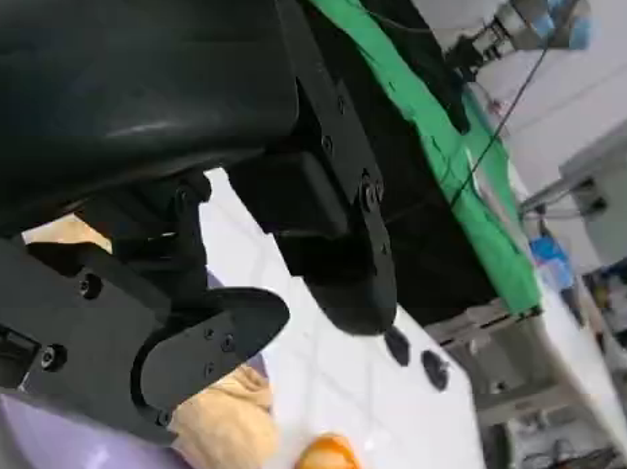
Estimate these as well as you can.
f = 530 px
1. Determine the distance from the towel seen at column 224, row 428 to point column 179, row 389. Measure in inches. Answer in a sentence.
The distance from the towel seen at column 224, row 428 to point column 179, row 389 is 8.0 in.
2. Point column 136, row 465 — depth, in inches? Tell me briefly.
Point column 136, row 465 is at a depth of 11.6 in.
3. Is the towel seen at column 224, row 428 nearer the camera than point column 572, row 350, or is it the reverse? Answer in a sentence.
Comparing how far the towel seen at column 224, row 428 and point column 572, row 350 are from the camera, the nearer is the towel seen at column 224, row 428.
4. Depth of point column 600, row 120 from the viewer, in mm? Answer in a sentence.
The distance between the lens and point column 600, row 120 is 1853 mm.
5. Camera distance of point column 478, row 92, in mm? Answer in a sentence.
The distance from the camera to point column 478, row 92 is 1650 mm.
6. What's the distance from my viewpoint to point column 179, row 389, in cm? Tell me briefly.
Point column 179, row 389 sits 11.0 cm from the camera.
